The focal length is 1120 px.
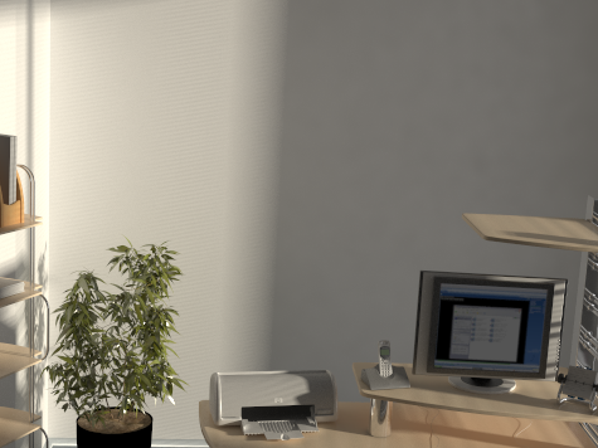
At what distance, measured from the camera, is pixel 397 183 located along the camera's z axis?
17.7 feet

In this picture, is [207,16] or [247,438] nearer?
[247,438]

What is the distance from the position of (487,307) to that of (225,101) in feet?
6.38

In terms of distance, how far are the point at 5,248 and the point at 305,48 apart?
166 cm

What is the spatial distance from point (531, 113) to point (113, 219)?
81.0 inches

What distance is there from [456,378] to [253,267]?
5.51ft

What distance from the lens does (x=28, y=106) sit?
4.71 metres

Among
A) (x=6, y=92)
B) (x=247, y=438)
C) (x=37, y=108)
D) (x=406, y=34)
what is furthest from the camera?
(x=406, y=34)

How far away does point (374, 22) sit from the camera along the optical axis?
5.23 metres

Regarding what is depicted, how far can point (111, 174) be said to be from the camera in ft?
17.4

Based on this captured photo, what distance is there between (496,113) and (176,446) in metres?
2.26

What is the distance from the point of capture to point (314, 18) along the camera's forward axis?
5.22 metres

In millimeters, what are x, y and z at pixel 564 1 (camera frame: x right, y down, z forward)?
(1268, -1063, 5258)

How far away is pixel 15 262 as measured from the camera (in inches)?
180

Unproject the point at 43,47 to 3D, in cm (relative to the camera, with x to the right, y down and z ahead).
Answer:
(-110, -77, 501)

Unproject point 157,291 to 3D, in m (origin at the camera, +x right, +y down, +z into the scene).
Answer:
(-0.61, 0.29, 4.94)

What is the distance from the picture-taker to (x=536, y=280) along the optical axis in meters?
3.83

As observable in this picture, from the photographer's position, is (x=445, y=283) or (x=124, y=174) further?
(x=124, y=174)

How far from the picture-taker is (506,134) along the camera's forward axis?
211 inches

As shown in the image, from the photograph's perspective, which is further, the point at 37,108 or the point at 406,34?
the point at 406,34

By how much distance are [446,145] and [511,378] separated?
173cm

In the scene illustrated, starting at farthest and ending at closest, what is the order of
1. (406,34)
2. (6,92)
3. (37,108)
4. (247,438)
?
1. (406,34)
2. (37,108)
3. (6,92)
4. (247,438)

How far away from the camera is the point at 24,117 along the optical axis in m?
4.63
